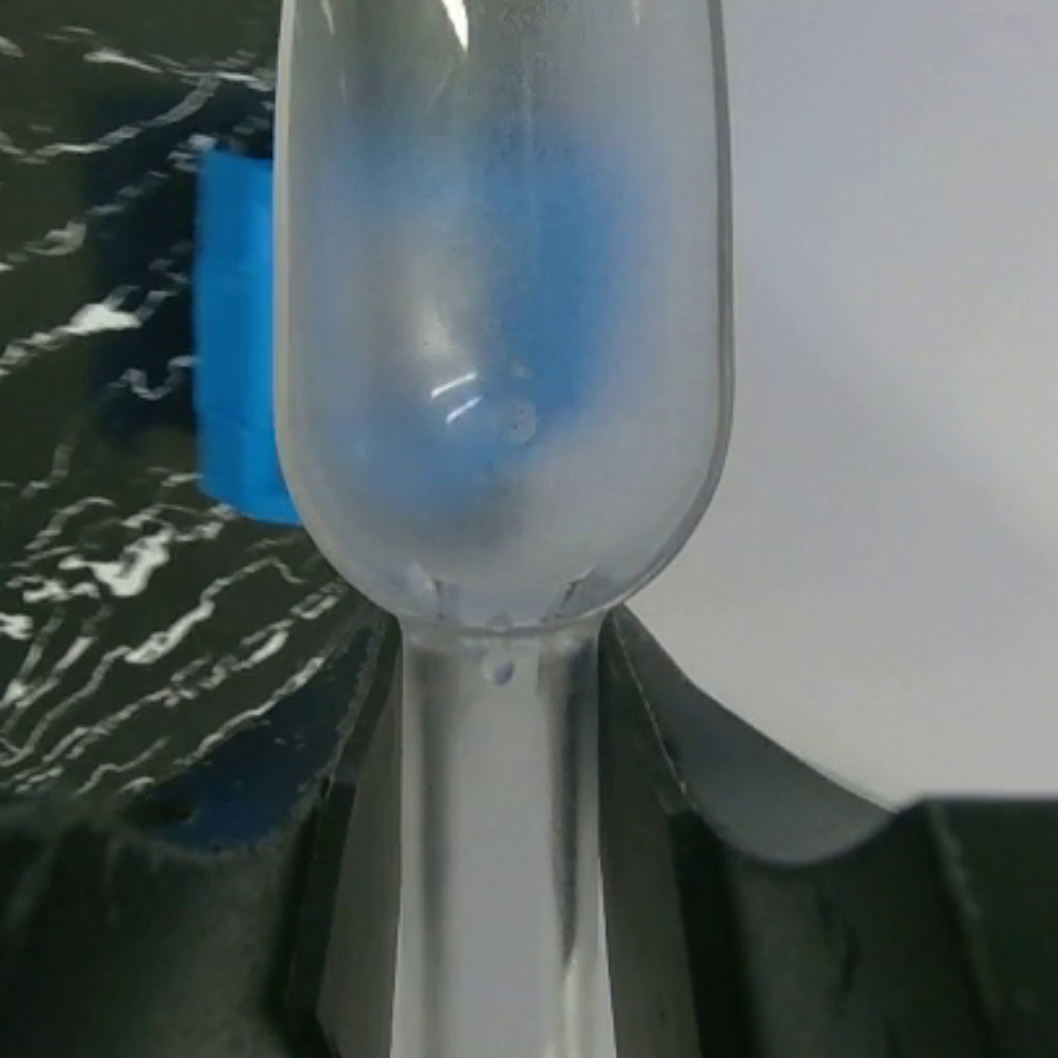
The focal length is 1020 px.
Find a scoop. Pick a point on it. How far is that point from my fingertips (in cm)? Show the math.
Where the fingertips would meet: at (502, 614), depth ≈ 14.9 cm
Scoop: at (500, 133), depth ≈ 11.9 cm
Ahead = object depth - fingertip depth = 11.9 - 14.9 = -3.0 cm
Right of the fingertips ≈ 0.0 cm
Down from the fingertips ≈ -6.0 cm
Distance = sqrt(ahead^2 + right^2 + down^2) = sqrt((-3.0)^2 + 0.0^2 + (-6.0)^2) = 6.7 cm
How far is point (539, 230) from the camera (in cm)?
11.9
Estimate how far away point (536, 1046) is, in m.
0.117
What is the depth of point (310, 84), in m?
0.120
